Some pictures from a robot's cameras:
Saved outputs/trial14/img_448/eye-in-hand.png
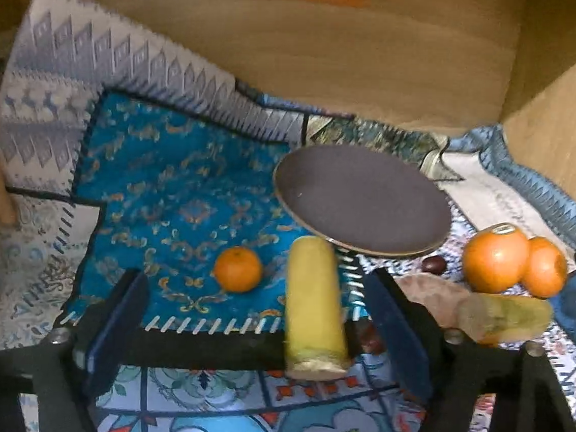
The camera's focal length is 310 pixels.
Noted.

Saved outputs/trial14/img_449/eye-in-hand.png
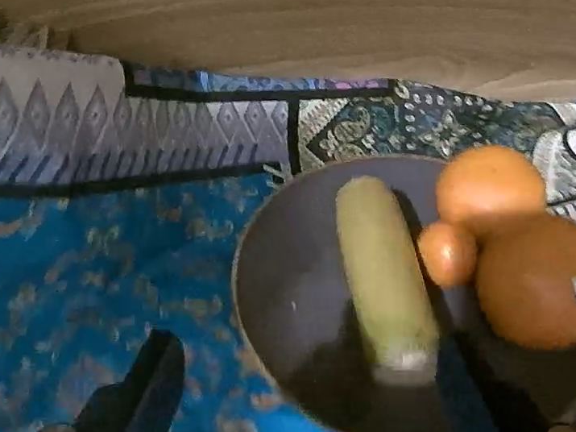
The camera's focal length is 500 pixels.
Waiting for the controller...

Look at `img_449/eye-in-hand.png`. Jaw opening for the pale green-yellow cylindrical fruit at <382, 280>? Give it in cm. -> about 3.4 centimetres
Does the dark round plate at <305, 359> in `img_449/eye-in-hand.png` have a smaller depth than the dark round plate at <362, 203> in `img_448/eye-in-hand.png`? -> yes
